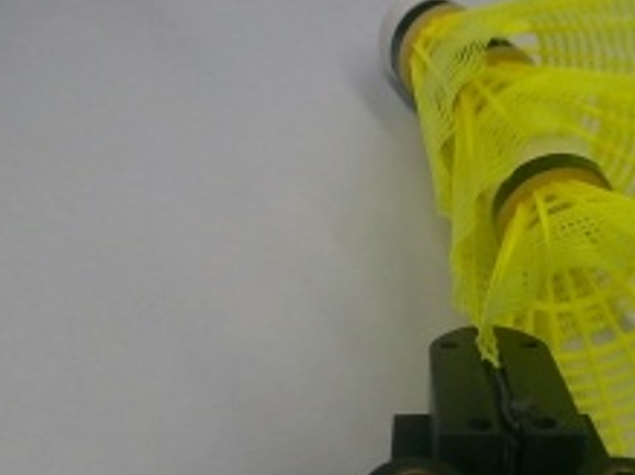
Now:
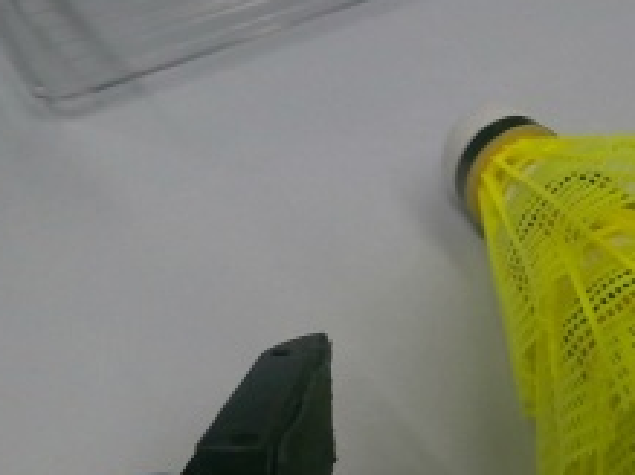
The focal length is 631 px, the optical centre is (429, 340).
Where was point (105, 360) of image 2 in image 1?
[87, 88]
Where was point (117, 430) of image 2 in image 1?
[92, 133]
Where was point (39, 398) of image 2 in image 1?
[30, 102]
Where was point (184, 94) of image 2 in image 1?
out of view
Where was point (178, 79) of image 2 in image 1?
out of view
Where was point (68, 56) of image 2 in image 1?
out of view
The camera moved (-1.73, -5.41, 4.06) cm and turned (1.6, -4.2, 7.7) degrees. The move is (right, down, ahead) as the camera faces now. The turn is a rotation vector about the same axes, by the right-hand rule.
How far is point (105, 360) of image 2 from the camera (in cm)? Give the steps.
Match in image 1: (87, 88)
Lens distortion: small
Corrected for the turn = (87, 88) rotated by (-1.6, 4.2, -7.7) degrees = (120, 160)
Disparity in y = 160 − 360 = -200 px
Pixels from centre = 160 − 340 = -180 px
Depth = (focal length × move down − pixels from centre × move ahead) ÷ disparity = (631 × (-5.41) − (-180) × 4.06) ÷ (-200) = (-3413.71 − (-730.8)) ÷ (-200) = -2682.91 ÷ (-200) = 13.4 cm
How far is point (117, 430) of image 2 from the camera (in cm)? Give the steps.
Match in image 1: (92, 133)
Lens distortion: small
Corrected for the turn = (92, 133) rotated by (-1.6, 4.2, -7.7) degrees = (129, 201)
Disparity in y = 201 − 430 = -229 px
Pixels from centre = 201 − 340 = -139 px
Depth = (focal length × move down − pixels from centre × move ahead) ÷ disparity = (631 × (-5.41) − (-139) × 4.06) ÷ (-229) = (-3413.71 − (-564.34)) ÷ (-229) = -2849.37 ÷ (-229) = 12.4 cm
